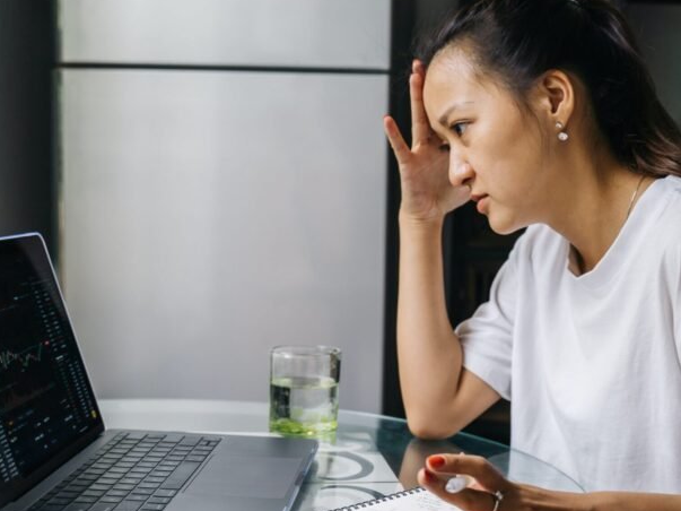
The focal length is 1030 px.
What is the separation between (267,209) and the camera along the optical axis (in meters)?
2.11

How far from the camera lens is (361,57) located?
2060 millimetres

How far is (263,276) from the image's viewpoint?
212cm

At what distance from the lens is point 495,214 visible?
1.18 m

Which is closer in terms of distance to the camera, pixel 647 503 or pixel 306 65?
pixel 647 503

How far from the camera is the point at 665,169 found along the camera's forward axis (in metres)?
1.14

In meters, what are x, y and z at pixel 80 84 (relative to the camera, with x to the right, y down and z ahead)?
(-0.52, -0.34, 2.13)

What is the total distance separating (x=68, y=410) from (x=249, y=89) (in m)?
1.11

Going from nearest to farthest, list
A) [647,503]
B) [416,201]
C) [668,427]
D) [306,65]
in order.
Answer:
[647,503] < [668,427] < [416,201] < [306,65]

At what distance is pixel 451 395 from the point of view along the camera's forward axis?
1.29 meters

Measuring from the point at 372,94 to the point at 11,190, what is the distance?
0.75 m

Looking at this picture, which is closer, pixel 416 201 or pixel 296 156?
pixel 416 201

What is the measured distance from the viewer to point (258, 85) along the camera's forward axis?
2086mm

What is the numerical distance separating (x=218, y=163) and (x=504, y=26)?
1.05m

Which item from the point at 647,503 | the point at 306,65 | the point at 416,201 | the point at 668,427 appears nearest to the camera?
the point at 647,503

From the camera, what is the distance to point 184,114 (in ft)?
6.92

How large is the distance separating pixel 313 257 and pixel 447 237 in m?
0.58

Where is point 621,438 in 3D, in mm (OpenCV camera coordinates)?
(298, 193, 1070)

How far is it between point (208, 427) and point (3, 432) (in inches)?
15.8

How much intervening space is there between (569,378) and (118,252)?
1237 mm

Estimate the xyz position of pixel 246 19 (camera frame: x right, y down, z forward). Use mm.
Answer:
(-183, -464, 2078)

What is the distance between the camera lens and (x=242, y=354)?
2139mm

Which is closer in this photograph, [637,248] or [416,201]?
[637,248]
